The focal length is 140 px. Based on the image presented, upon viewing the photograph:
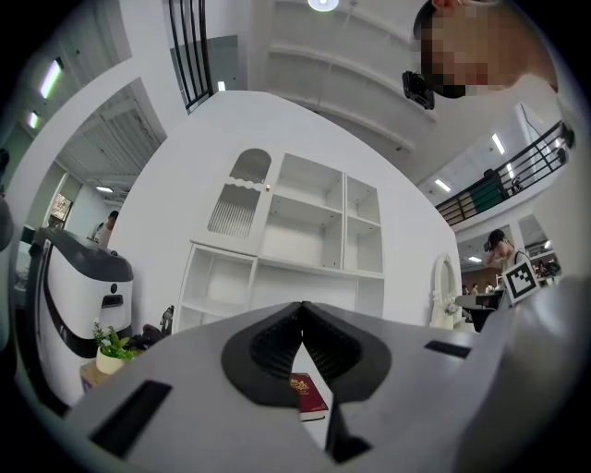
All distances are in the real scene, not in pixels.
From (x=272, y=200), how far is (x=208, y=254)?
435 mm

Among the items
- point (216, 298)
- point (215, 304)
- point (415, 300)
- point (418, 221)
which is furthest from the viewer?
point (418, 221)

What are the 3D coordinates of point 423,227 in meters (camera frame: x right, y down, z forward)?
(1.401, -0.085, 1.260)

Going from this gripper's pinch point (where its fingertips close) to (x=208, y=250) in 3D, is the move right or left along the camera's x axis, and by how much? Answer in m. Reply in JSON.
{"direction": "left", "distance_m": 0.388}

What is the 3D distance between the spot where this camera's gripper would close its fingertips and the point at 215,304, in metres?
0.69

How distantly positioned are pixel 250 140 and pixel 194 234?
41.22 inches

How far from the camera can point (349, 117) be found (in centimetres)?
356.2

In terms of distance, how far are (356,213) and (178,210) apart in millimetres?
1356

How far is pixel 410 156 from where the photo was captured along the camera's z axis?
3870 millimetres

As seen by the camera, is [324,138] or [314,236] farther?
[324,138]

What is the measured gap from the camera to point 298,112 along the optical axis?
144.8 centimetres

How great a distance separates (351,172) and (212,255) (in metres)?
1.30

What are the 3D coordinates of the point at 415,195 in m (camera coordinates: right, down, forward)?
(1.472, -0.506, 1.429)

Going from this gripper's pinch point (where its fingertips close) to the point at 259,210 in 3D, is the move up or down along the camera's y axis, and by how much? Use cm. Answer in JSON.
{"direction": "up", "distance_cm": 16.7}

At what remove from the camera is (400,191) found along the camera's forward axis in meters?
1.34

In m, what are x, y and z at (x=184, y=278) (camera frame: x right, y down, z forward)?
(-0.458, 0.173, 0.453)

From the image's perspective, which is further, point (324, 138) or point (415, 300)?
point (324, 138)

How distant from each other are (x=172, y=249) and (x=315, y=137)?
1.62 metres

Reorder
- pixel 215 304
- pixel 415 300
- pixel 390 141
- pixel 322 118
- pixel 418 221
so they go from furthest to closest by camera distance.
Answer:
pixel 390 141, pixel 322 118, pixel 418 221, pixel 415 300, pixel 215 304

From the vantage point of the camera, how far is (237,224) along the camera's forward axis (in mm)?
570

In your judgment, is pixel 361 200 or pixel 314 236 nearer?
pixel 314 236

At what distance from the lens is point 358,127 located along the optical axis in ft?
12.40

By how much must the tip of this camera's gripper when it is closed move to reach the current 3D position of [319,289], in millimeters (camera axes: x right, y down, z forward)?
(124, 299, 753)

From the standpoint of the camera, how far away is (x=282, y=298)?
2.621 ft

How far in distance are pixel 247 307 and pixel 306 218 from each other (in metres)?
0.59

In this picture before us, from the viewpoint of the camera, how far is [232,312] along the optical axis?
500 mm

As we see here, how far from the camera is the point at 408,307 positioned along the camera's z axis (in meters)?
0.91
